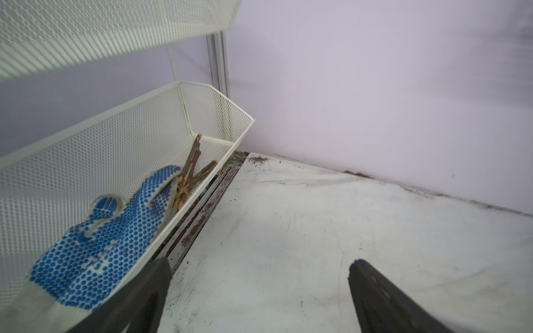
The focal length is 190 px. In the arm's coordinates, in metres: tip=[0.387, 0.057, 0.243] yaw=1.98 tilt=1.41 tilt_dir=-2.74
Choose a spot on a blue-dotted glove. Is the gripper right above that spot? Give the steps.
Blue-dotted glove: at (100, 239)
Spot straight below the gripper: below the image
Error right in the image ≈ -0.170 m
Error up in the image ≈ 0.070 m
Image right, in the arm's axes = (cos(yaw), sin(yaw)) = (cos(1.98), sin(1.98)) = (-0.398, 0.917)
Image up, in the arm's axes = (-sin(yaw), cos(yaw)) = (-0.917, -0.398)
Move = error right × image right + error up × image up = -0.170 × (-0.398, 0.917) + 0.070 × (-0.917, -0.398) = (0.003, -0.184) m
Goal = tip + move = (0.387, 0.057) + (0.003, -0.184) = (0.390, -0.127) m
Length of the move = √(0.003² + (-0.184)²) = 0.184 m
Lined up (within 0.02 m)? 0.184 ≥ 0.02, so no
